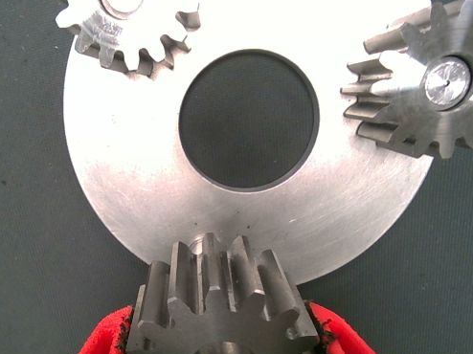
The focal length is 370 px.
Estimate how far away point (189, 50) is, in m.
0.122
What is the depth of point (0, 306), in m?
0.173
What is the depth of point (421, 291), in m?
0.157
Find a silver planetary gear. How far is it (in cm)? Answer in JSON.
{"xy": [223, 336], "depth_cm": 7.6}
